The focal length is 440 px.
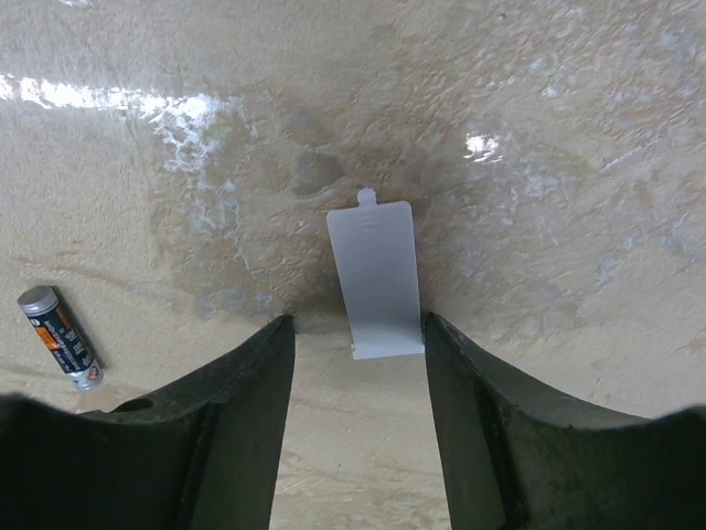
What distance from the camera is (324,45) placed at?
3.85 inches

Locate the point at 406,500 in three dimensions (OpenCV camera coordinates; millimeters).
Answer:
(24, 123, 232)

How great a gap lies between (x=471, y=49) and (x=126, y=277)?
0.120 m

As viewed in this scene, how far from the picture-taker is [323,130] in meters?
0.110

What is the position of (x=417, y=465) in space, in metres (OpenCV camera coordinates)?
(0.027, 0.093, 0.209)

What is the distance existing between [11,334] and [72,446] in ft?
0.493

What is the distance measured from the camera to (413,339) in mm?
154

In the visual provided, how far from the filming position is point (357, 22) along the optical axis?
95mm

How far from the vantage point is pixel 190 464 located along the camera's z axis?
0.059 metres

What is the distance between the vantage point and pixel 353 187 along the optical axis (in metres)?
0.119

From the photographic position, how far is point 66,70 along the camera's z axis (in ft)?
0.330

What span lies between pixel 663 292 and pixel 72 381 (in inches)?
8.22

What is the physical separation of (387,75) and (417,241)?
4.8cm

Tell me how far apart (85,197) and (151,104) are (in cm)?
3.6

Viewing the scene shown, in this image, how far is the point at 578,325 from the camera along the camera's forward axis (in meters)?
0.152

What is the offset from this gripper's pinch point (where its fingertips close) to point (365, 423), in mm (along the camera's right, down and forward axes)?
(3, 48, 38)

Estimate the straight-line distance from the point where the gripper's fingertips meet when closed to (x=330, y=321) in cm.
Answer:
0.9

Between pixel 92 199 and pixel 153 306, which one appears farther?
pixel 153 306

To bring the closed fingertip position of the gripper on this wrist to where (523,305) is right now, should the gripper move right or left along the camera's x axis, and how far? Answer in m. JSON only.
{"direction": "right", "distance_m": 0.056}

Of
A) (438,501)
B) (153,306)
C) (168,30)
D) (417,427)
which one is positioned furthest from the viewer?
(438,501)

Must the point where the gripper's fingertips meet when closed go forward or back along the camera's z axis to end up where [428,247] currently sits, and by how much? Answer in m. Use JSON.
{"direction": "back", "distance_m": 0.018}

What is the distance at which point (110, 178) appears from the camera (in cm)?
11.7

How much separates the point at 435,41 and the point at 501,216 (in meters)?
0.051

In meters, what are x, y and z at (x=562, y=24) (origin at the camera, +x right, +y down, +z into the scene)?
(0.044, -0.055, 0.095)

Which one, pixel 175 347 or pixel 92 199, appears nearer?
pixel 92 199

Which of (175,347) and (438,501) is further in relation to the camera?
(438,501)

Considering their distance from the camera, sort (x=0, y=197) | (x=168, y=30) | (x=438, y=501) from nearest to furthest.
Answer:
(x=168, y=30) → (x=0, y=197) → (x=438, y=501)
